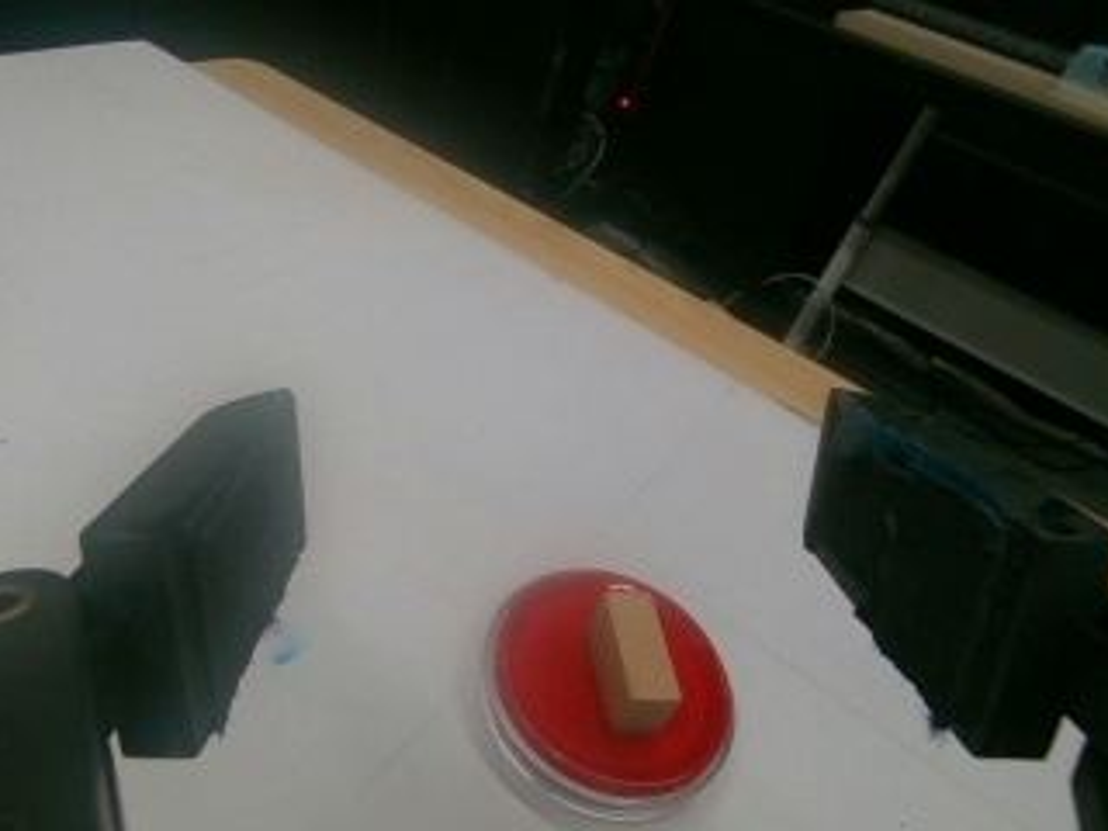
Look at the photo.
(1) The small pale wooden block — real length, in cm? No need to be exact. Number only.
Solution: 4
